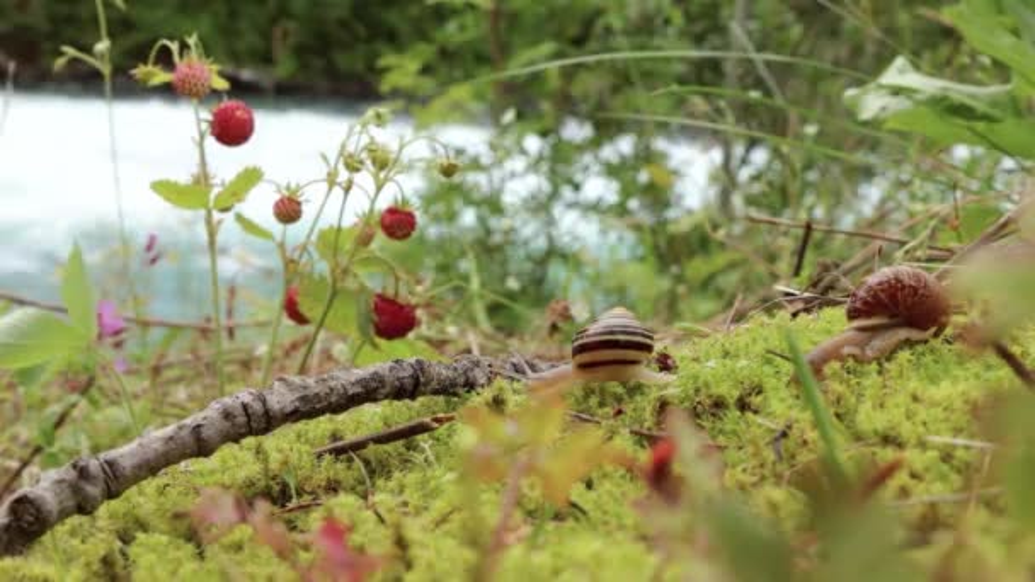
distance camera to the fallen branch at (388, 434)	349 mm.
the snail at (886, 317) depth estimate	352 mm.
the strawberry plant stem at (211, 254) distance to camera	492 mm.
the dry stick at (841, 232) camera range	485 mm.
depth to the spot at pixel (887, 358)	349 mm.
